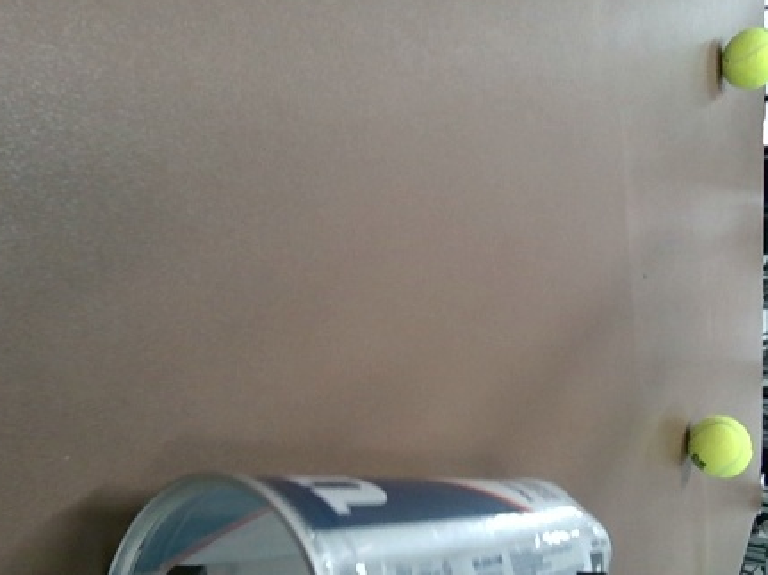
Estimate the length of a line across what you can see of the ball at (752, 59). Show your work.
Physical size ≈ 6.4 cm
Endpoints: (752, 29), (752, 88)
Size in the image = 88 − 29 = 59 px
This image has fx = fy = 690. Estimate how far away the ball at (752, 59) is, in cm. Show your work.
Distance = focal length × physical size / size in the image = 690 × 6.4 / 59 = 74.8 cm
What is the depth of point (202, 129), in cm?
19.2
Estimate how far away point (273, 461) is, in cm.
22.2
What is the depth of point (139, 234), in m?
0.18
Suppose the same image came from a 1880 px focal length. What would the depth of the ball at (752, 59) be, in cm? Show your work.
Distance = focal length × physical size / size in the image = 1880 × 6.4 / 59 = 203.9 cm
